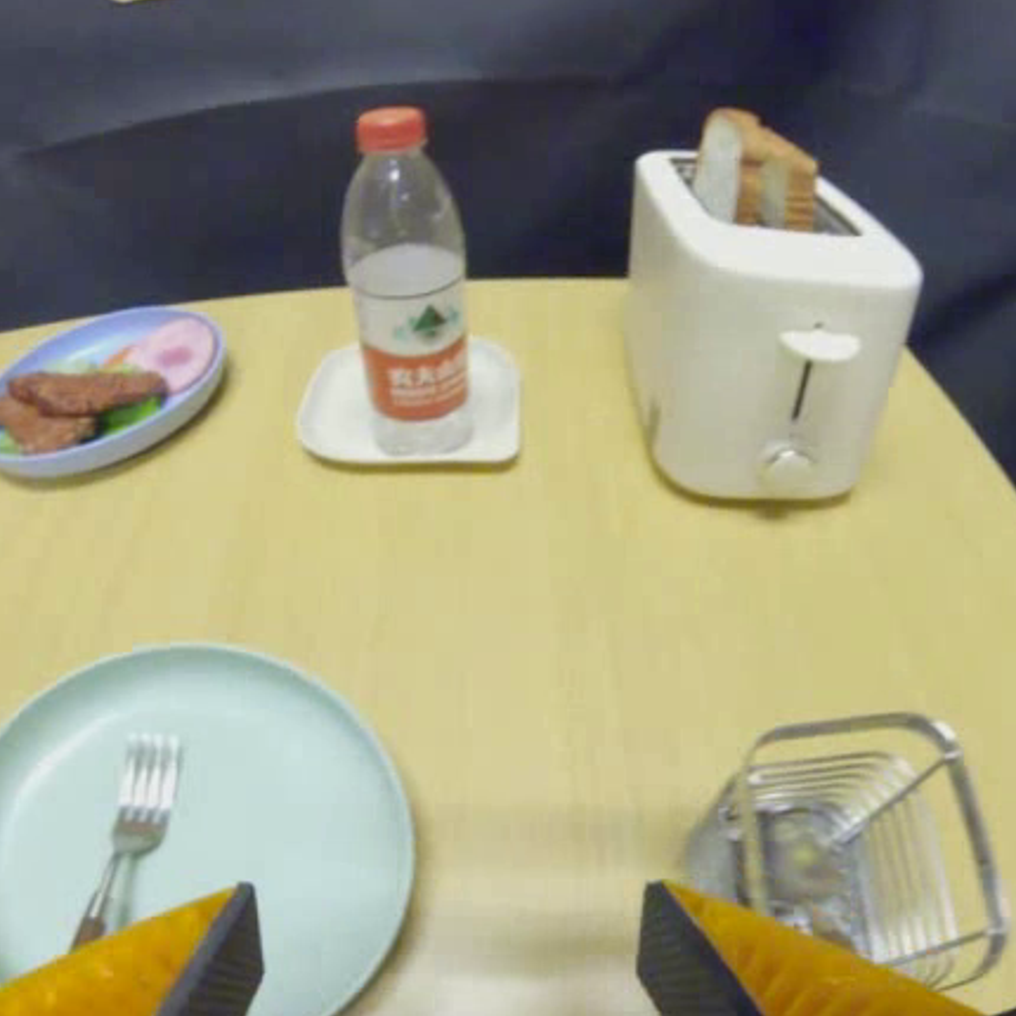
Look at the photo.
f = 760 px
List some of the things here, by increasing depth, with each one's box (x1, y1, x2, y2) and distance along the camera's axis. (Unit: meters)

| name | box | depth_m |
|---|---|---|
| metal wire basket | [685, 714, 1011, 988] | 0.263 |
| silver fork | [71, 735, 182, 950] | 0.310 |
| white toaster | [624, 151, 921, 499] | 0.327 |
| plastic water bottle | [343, 106, 473, 456] | 0.332 |
| brown meat | [9, 371, 168, 418] | 0.484 |
| white square tray | [295, 338, 520, 468] | 0.487 |

